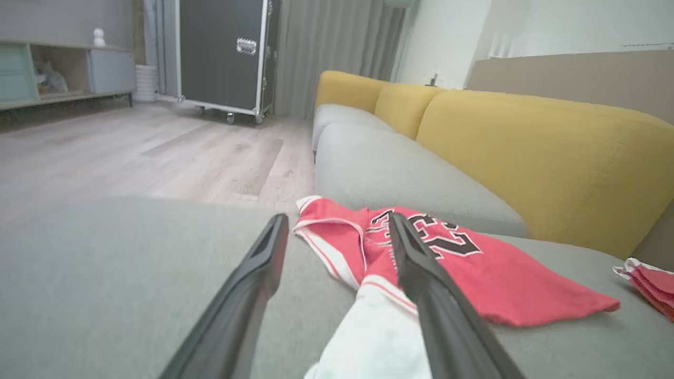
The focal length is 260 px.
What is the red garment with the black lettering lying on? It is lying on the grey seat of the sofa.
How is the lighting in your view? Bright, slightly washed out.
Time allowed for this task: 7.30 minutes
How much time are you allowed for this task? I am allowed 7.30 minutes for this task.
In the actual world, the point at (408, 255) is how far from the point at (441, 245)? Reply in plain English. ~29.4cm
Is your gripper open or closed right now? It's open.
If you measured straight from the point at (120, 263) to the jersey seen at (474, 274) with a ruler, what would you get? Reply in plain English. Straight line: 38.8cm.
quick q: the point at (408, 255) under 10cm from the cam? Yep.
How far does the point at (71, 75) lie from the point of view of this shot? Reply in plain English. About 178.4cm.
